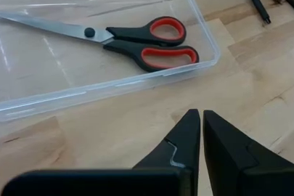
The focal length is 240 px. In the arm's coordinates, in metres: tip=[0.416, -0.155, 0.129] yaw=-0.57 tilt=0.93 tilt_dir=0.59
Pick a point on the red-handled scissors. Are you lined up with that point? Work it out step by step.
Red-handled scissors: pixel (136, 41)
Going straight down, the gripper lands at: (125, 157)
Offset right in the image ≈ -0.001 m
Offset up in the image ≈ 0.123 m
Image right, in the arm's axes = (cos(yaw), sin(yaw)) = (cos(-0.57), sin(-0.57)) = (0.842, -0.540)
Image up, in the arm's axes = (-sin(yaw), cos(yaw)) = (0.540, 0.842)
Move = offset right * image right + offset up * image up = -0.001 * (0.842, -0.540) + 0.123 * (0.540, 0.842) = (0.066, 0.104) m
New position = tip + move = (0.416, -0.155) + (0.066, 0.104) = (0.482, -0.051) m
Length of the move = sqrt(0.066^2 + 0.104^2) = 0.123 m
Lined up (within 0.02 m)? 0.123 >= 0.02, so no
